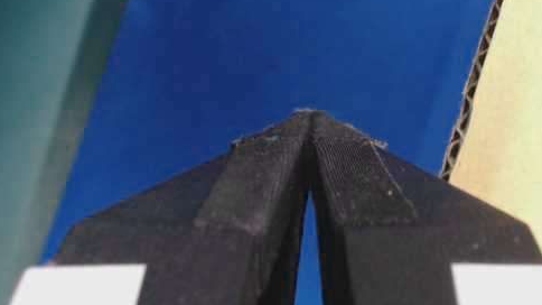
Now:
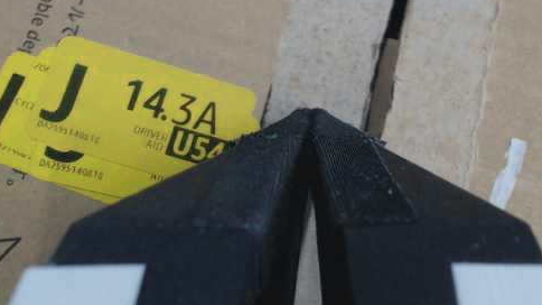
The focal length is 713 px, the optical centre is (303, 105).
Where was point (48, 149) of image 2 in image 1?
out of view
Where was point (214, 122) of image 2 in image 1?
out of view
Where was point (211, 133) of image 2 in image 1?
out of view
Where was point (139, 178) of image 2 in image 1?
out of view
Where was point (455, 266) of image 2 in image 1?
on the gripper
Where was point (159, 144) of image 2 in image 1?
out of view
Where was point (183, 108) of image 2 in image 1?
out of view
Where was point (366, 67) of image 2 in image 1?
out of view
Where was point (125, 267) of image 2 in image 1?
on the gripper
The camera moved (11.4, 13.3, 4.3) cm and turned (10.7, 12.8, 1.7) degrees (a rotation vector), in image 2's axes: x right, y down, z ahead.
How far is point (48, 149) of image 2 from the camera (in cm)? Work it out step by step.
Match in image 1: out of view, so can't triangulate
Estimated depth ≈ 19.0 cm
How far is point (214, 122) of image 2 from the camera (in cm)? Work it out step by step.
Match in image 1: out of view, so can't triangulate
Estimated depth ≈ 19.7 cm
